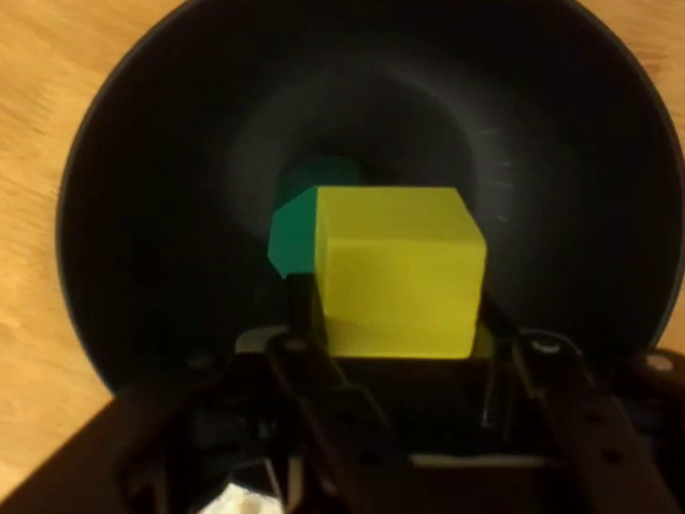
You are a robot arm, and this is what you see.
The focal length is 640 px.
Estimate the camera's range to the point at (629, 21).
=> approximately 219 millimetres
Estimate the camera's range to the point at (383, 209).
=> approximately 151 millimetres
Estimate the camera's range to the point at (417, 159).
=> approximately 233 millimetres
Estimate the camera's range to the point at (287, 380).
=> approximately 112 millimetres
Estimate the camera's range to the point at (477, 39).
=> approximately 193 millimetres
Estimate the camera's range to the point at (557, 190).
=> approximately 219 millimetres
